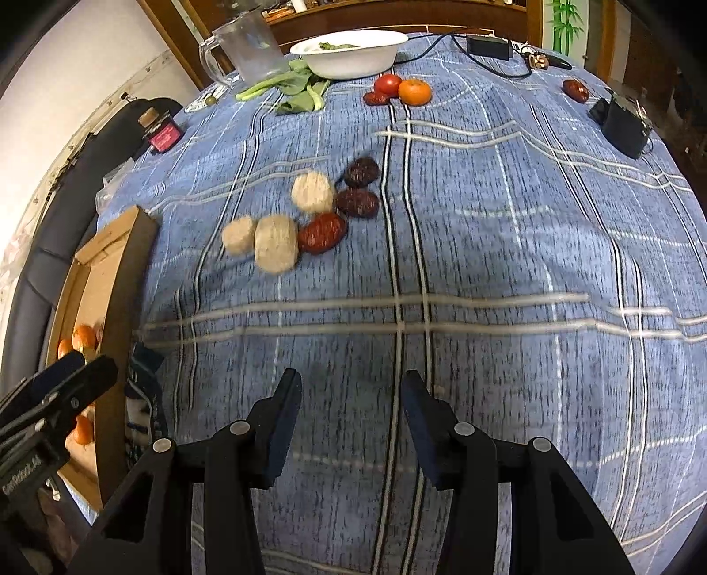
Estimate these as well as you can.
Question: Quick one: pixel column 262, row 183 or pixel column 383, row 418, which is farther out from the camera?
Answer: Pixel column 262, row 183

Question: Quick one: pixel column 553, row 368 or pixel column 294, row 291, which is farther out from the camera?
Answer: Pixel column 294, row 291

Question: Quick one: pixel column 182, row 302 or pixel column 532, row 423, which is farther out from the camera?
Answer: Pixel column 182, row 302

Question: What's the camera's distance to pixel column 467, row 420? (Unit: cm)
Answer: About 11.4 cm

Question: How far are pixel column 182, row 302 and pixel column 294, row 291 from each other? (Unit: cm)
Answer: About 9.8 cm

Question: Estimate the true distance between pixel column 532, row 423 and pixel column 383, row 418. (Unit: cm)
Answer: About 7.7 cm

